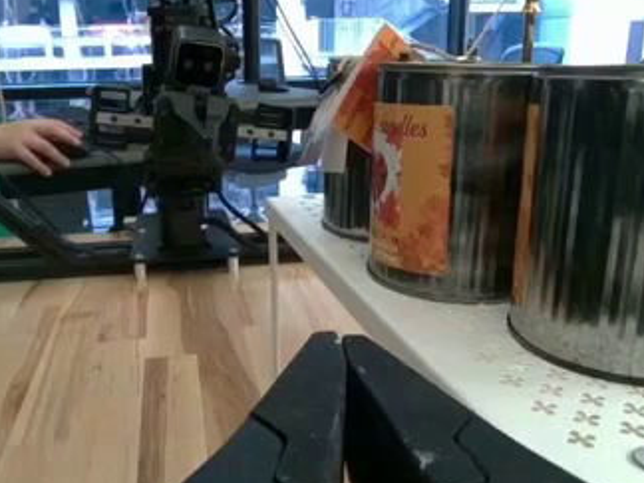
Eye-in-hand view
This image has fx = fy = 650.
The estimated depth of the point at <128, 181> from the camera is 115 cm.
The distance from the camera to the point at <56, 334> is 58 cm.
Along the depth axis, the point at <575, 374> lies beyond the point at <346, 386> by 12 cm.
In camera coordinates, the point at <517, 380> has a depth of 20 cm.
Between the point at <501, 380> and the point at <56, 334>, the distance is 49 cm.
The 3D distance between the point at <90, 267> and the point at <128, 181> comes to 45 cm.
